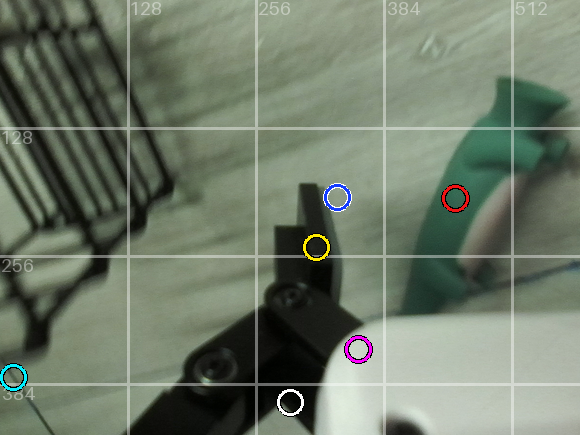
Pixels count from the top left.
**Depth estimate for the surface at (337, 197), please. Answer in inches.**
7.1 in

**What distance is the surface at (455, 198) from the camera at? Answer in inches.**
6.4 in

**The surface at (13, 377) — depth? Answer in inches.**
9.0 in

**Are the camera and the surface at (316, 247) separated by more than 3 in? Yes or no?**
yes

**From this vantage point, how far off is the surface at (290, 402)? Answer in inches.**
4.4 in

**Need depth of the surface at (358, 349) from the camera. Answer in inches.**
3.1 in

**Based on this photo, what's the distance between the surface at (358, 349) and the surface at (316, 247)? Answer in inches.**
1.6 in

